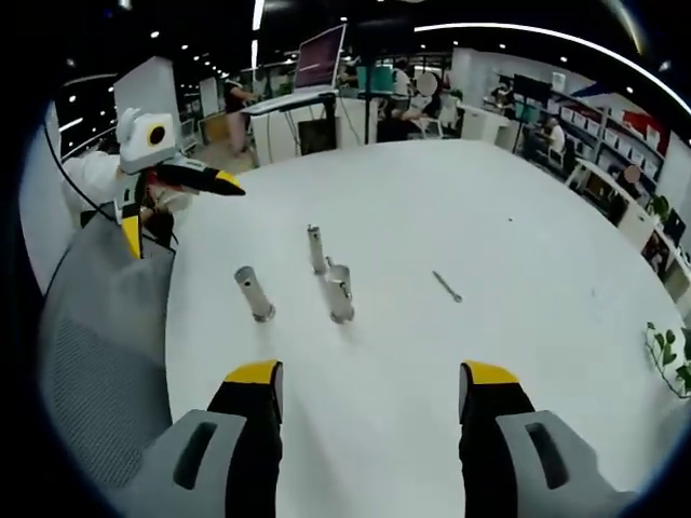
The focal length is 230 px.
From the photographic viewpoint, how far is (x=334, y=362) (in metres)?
0.198

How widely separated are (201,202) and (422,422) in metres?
0.576

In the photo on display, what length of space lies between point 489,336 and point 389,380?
120 millimetres

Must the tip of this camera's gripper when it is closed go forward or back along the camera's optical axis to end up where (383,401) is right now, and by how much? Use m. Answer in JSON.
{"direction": "forward", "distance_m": 0.046}

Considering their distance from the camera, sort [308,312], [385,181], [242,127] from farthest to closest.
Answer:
[242,127] → [385,181] → [308,312]

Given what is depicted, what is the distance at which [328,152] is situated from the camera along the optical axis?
60.2 centimetres

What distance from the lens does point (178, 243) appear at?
12.87 inches

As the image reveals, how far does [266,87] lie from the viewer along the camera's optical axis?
353.4 centimetres

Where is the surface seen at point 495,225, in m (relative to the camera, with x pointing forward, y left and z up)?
(0.356, -0.241, 0.071)

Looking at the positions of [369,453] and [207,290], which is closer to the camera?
[369,453]

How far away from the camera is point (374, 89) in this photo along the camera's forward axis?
1.459m

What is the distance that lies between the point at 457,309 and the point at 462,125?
3563 millimetres

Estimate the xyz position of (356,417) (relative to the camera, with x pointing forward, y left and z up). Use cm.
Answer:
(16.2, 0.3, -12.8)

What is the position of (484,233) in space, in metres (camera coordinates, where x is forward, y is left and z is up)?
(0.337, -0.204, 0.051)

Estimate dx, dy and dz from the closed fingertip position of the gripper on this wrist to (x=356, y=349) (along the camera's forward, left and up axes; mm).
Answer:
(83, 7, -19)

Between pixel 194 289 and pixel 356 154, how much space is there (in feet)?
1.710

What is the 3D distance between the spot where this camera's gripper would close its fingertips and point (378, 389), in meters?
0.074

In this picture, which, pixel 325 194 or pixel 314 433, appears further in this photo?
pixel 325 194

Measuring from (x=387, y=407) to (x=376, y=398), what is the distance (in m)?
0.012

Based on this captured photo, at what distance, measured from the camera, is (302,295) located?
252 mm

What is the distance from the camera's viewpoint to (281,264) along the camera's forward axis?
0.286m

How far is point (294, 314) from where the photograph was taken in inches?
9.22

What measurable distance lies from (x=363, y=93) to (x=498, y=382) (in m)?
2.057

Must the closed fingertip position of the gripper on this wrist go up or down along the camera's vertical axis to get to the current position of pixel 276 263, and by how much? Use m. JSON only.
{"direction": "up", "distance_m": 0.063}

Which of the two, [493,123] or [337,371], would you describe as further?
[493,123]

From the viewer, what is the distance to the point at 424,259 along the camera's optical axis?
0.963 feet

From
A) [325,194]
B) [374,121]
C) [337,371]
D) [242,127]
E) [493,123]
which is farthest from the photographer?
[242,127]
